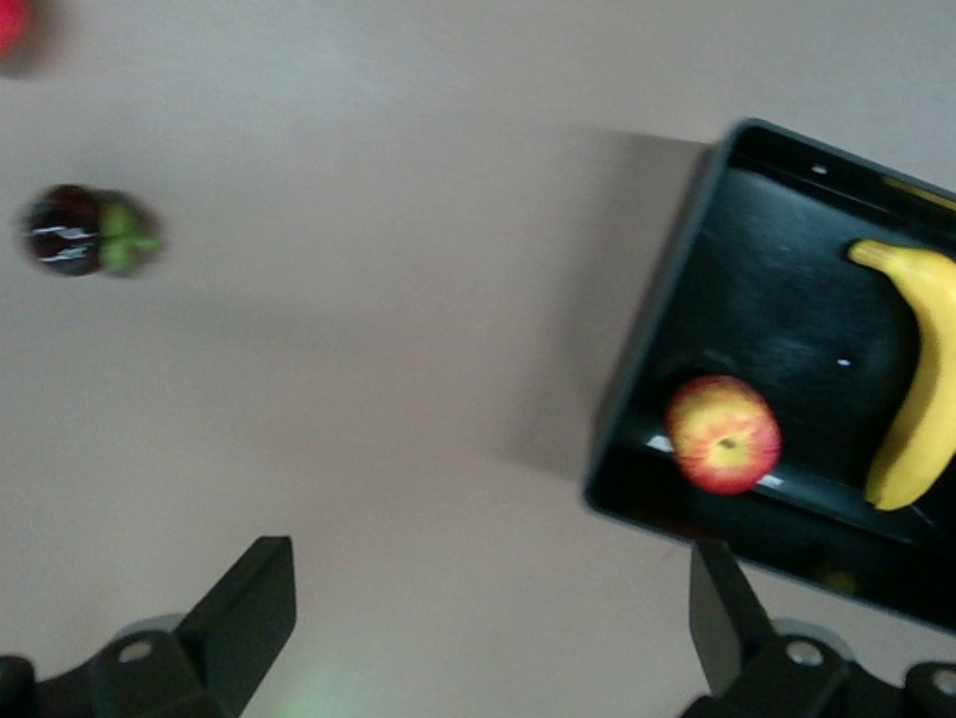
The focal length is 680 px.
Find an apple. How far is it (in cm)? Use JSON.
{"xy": [723, 430], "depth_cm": 42.4}
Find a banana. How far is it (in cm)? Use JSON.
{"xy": [932, 425], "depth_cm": 44.2}
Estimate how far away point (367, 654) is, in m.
0.555
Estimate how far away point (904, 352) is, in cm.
47.2
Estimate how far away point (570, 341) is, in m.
0.484
